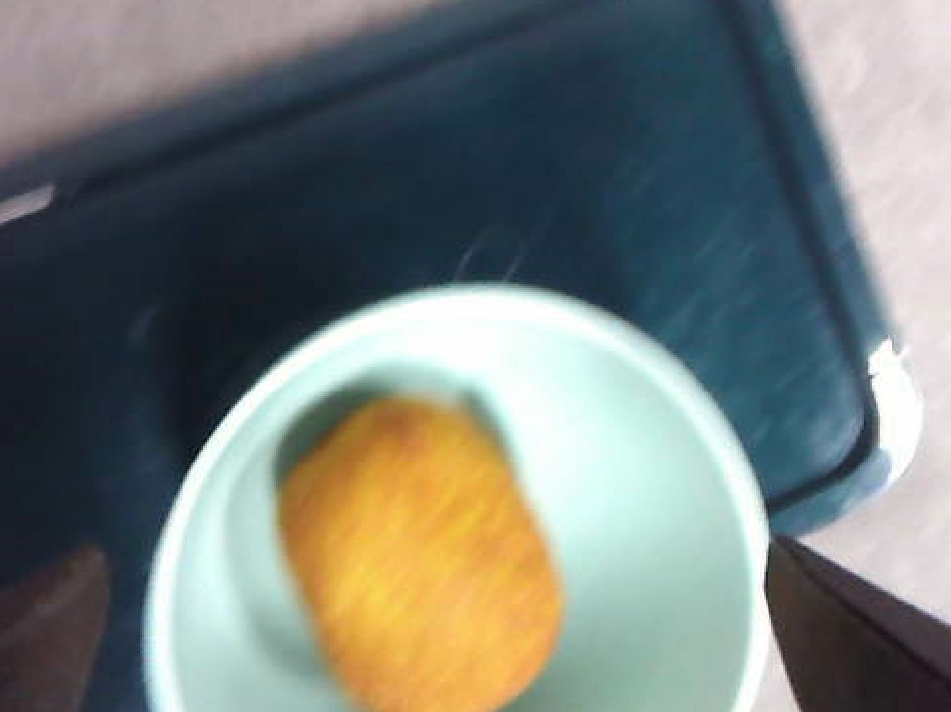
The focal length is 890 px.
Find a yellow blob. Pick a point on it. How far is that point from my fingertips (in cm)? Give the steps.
Where the fingertips would meet: pixel (446, 566), depth ≈ 12.3 cm
Yellow blob: pixel (413, 543), depth ≈ 18.3 cm
Forward = object depth - fingertip depth = 18.3 - 12.3 = 6.0 cm
Right of the fingertips ≈ -0.6 cm
Down from the fingertips ≈ 1.0 cm
Total distance = sqrt(forward^2 + right^2 + down^2) = sqrt(6.0^2 + (-0.6)^2 + 1.0^2) = 6.1 cm
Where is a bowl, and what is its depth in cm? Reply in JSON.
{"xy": [628, 458], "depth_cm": 19.9}
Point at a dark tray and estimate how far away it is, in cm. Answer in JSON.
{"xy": [22, 346], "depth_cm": 20.9}
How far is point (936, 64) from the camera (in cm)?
25.7
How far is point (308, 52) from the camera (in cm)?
22.2
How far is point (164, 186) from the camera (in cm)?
21.5
